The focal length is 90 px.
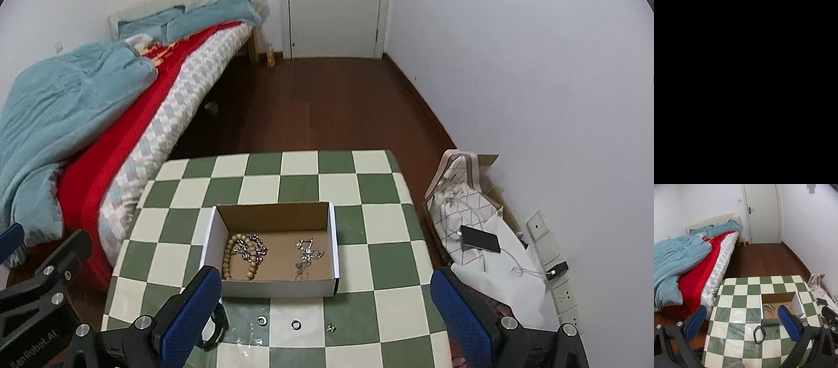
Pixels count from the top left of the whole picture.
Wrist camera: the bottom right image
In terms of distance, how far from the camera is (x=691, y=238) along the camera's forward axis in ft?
2.780

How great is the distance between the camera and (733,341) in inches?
10.76

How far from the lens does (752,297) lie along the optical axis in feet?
1.454

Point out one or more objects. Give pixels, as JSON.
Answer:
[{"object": "black band", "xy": [759, 334]}]

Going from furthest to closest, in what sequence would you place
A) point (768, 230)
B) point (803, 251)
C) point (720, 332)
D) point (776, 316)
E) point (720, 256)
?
point (768, 230) > point (803, 251) > point (720, 256) > point (776, 316) > point (720, 332)

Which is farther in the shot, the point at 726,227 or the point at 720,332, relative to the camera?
the point at 726,227

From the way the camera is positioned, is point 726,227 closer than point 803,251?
No

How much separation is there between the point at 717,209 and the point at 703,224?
0.533 metres

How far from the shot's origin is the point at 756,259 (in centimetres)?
162.6

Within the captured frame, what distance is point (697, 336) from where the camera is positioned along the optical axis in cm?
60.7

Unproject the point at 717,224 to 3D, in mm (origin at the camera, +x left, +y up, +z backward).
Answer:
(702, 1309, -1806)

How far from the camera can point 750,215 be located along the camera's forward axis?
1.770m

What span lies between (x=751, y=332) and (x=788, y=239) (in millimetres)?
2061

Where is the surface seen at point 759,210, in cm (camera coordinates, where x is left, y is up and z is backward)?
(-35.8, 160.9, -167.4)

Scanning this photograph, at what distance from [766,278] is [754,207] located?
2.005 meters

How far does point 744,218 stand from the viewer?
183.2cm

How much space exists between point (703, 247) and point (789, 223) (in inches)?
70.46

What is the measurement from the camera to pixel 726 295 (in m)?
0.463
